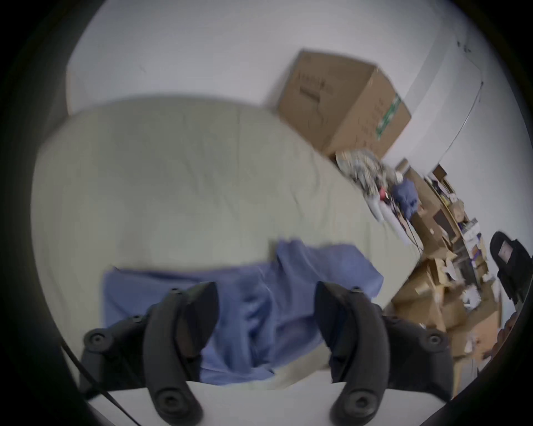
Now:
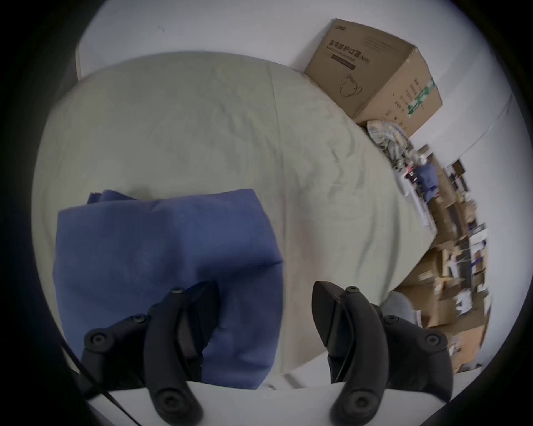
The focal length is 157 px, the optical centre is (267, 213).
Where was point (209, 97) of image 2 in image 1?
[176, 155]
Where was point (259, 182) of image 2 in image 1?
[215, 243]
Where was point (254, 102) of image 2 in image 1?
[217, 156]
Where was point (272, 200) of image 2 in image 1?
[227, 258]
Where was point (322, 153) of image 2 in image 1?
[281, 201]
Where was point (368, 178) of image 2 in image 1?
[334, 215]
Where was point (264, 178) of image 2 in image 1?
[220, 237]
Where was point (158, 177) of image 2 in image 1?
[132, 242]
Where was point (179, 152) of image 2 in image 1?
[148, 218]
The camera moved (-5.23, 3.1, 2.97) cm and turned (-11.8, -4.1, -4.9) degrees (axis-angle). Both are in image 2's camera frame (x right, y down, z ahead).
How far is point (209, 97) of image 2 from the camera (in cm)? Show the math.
Match in image 1: (176, 155)
Lens distortion: too large to triangulate
Depth by eye: about 25.5 cm
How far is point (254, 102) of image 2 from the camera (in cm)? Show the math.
Match in image 1: (217, 156)
Lens distortion: too large to triangulate
Depth by eye: about 29.5 cm
